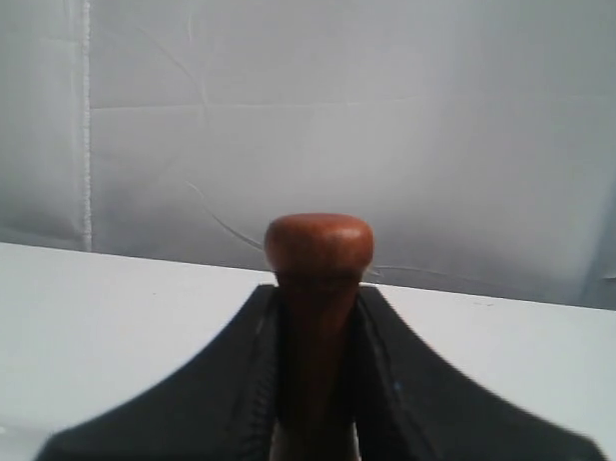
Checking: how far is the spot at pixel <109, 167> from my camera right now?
Somewhere near 0.586 metres.
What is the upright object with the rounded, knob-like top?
It appears to be a pestle or a similar knobbed handle.
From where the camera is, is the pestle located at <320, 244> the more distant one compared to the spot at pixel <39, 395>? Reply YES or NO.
NO.
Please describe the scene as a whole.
A smooth white surface extends across the lower part of the view, with a grey, creased and seamed backdrop behind it. In the foreground, two blurred dark gripper fingers come together around an upright reddish-brown object with a rounded knob at its top.
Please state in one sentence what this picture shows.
The picture shows a reddish-brown, pestle-like object with a rounded top between the dark fingers of a gripper, above a white surface.
